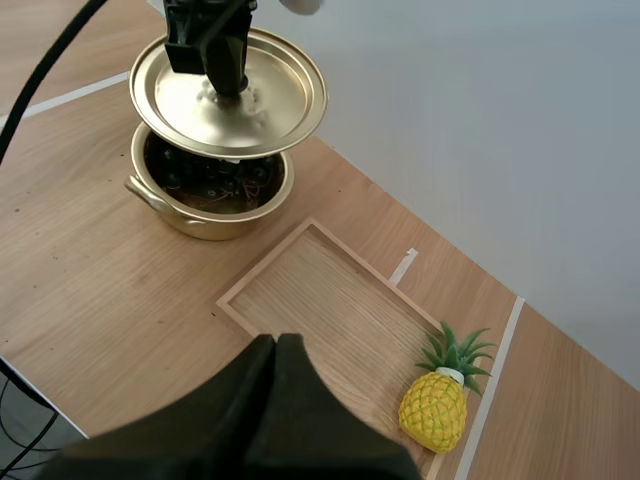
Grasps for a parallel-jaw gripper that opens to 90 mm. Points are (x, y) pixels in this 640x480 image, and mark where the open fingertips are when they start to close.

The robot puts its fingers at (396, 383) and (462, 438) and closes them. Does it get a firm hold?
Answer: Yes

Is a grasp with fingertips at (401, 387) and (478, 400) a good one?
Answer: Yes

